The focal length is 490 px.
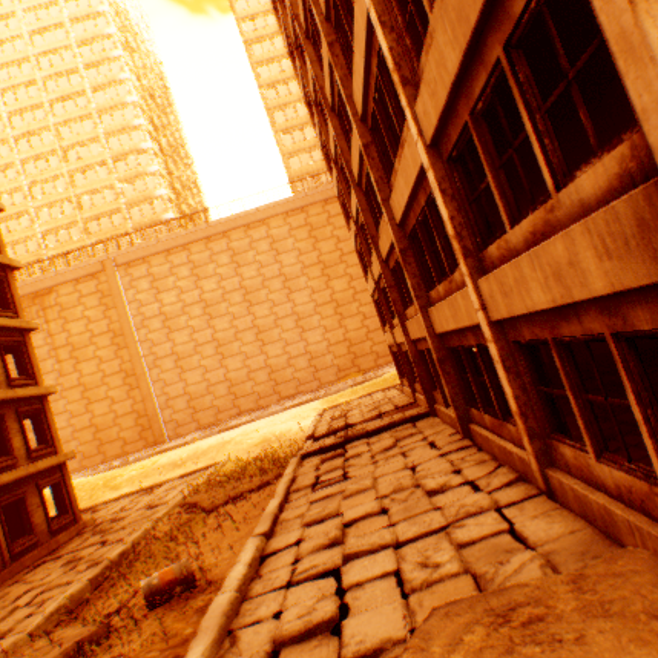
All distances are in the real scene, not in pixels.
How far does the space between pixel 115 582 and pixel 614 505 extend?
11927 mm

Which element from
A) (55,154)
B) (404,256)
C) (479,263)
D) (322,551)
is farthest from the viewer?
(55,154)

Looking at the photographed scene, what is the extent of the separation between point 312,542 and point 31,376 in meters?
19.2

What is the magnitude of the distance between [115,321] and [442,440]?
42.7m

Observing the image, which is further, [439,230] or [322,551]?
[439,230]

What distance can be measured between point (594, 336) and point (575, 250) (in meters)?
1.10

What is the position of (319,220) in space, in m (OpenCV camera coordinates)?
(-0.76, -10.84, 48.40)

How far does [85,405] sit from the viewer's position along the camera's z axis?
48396 millimetres

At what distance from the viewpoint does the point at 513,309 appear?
6.44 m

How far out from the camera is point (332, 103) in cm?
1747

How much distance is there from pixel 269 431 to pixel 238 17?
5356 centimetres

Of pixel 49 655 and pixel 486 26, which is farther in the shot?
pixel 49 655

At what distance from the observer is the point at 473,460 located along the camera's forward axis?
407 inches

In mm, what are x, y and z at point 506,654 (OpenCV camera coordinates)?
(1346, 2431, 3687)

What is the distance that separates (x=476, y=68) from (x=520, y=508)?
611 cm

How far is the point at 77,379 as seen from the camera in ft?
159

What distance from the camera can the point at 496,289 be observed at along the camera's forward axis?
683 centimetres

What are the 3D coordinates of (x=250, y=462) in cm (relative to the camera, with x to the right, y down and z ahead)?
(-338, 589, 2241)

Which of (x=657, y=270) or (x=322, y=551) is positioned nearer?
(x=657, y=270)

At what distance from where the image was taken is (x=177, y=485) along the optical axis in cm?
2579

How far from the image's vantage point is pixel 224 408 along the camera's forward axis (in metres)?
47.8

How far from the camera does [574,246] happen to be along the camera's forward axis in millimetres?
4354

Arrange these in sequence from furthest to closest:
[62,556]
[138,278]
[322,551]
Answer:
1. [138,278]
2. [62,556]
3. [322,551]
